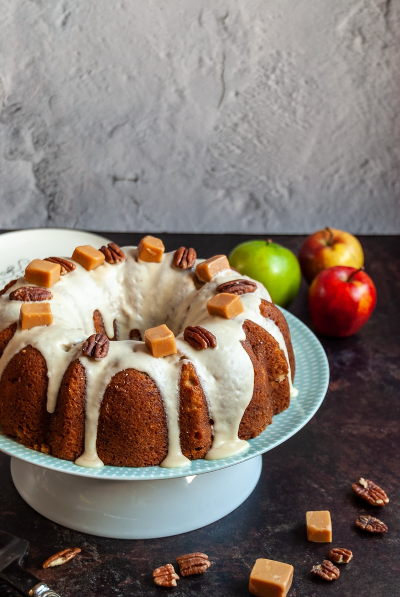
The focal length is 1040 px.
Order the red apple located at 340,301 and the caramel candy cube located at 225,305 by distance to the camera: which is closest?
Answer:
The caramel candy cube
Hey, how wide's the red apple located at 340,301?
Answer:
2.9 inches
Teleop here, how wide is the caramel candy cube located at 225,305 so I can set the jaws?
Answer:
0.8 inches
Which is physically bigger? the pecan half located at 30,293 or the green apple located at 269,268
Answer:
The green apple
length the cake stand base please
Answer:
6.7 inches
